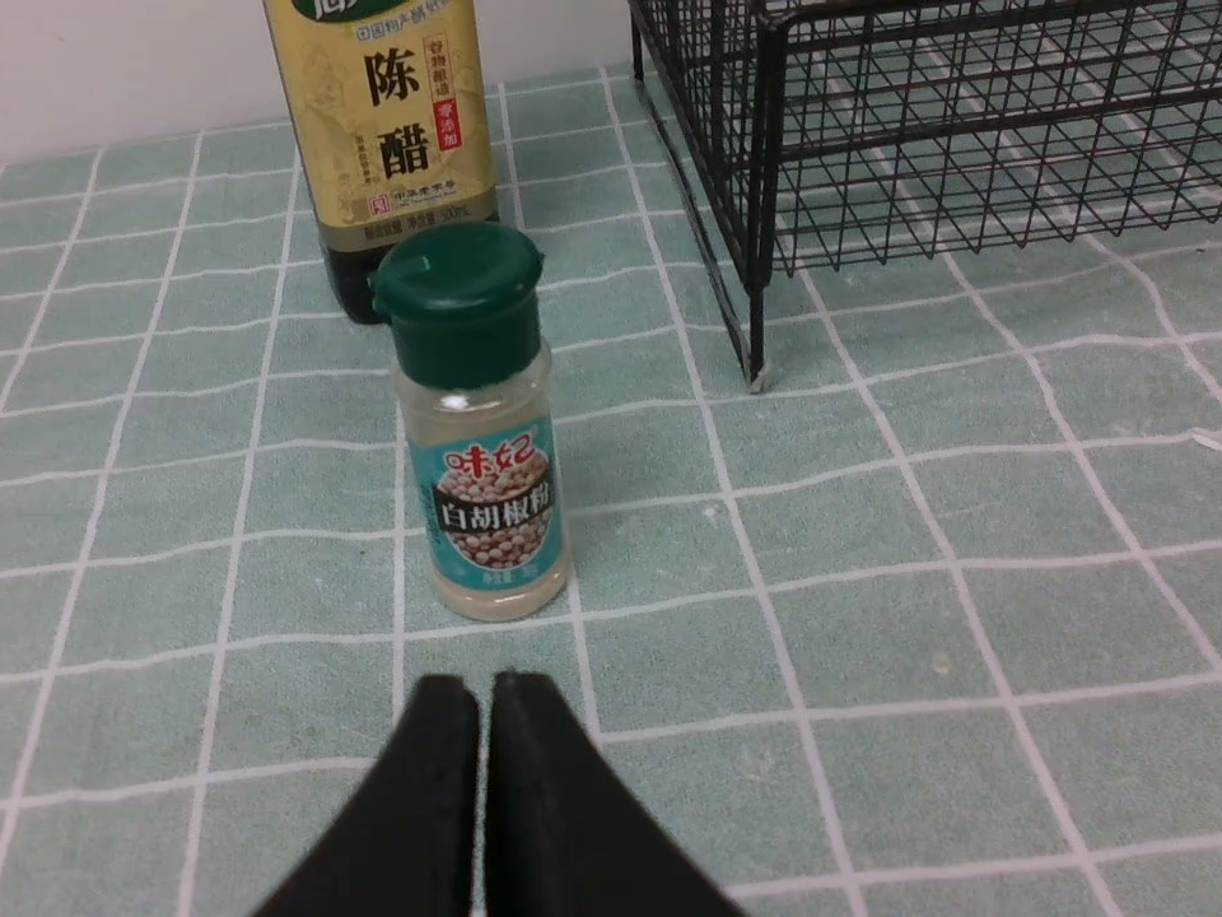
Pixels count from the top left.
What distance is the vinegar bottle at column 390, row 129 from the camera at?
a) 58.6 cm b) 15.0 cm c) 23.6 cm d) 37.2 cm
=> d
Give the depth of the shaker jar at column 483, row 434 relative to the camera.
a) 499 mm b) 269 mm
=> b
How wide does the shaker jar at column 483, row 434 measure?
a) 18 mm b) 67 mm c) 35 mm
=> c
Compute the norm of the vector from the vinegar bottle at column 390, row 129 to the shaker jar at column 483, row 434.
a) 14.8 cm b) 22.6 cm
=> a
